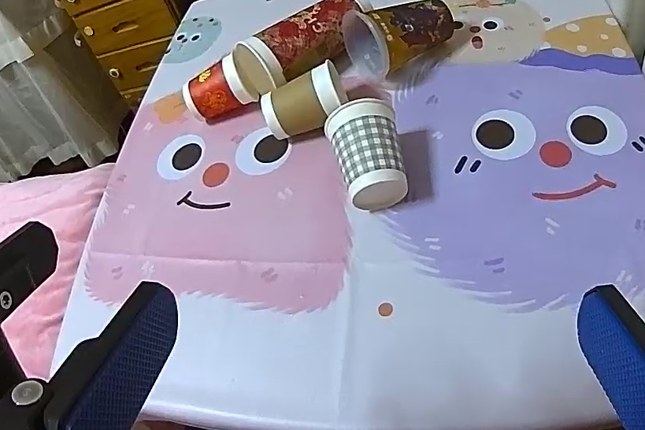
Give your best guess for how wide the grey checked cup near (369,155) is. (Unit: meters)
~0.066 meters
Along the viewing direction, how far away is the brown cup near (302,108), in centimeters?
~56.9 centimeters
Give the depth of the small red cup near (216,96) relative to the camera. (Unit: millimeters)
~623 millimeters
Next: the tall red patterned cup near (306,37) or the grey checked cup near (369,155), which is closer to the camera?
the grey checked cup
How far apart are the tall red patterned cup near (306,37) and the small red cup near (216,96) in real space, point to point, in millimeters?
~145 millimeters
